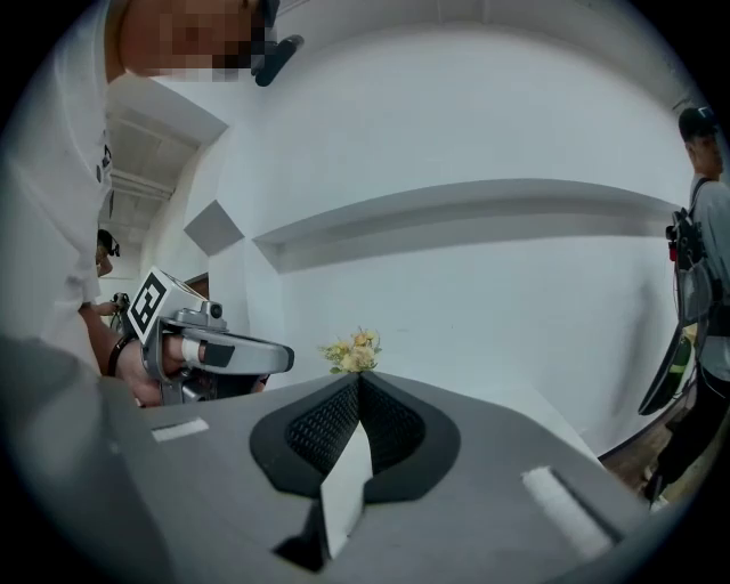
Query: What's the distance from my viewpoint to point (205, 307) in centimetres? Format: JSON
Result: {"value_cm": 15.3}
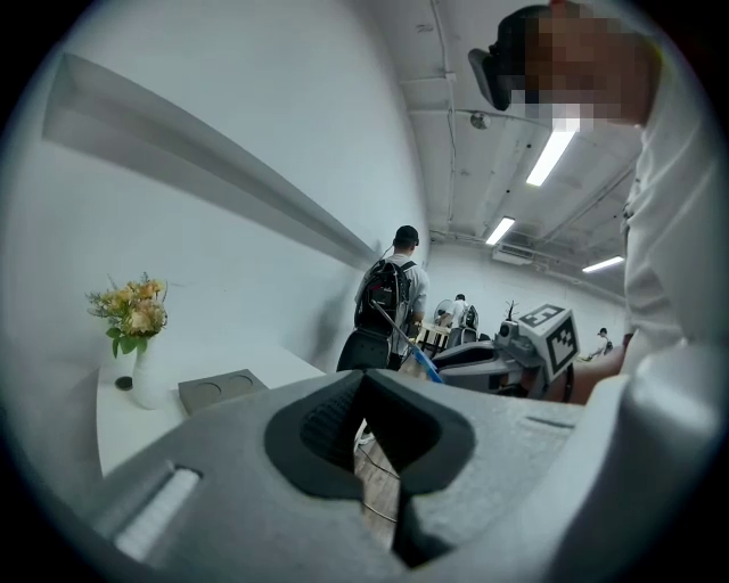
Query: What's the distance from my viewpoint to point (465, 350) in centimetres? Format: JSON
Result: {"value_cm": 21.6}
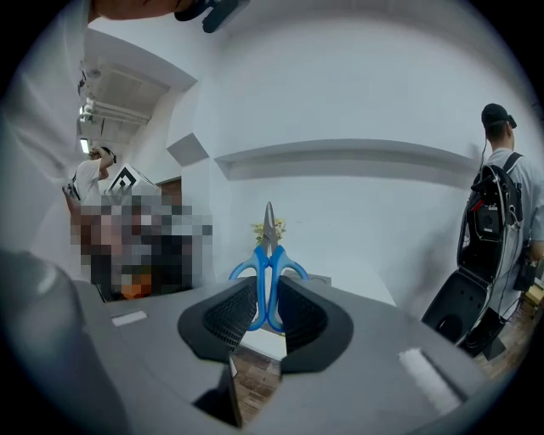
Query: What's the distance from my viewpoint to point (233, 176) in centimetres? Format: JSON
Result: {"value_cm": 98.5}
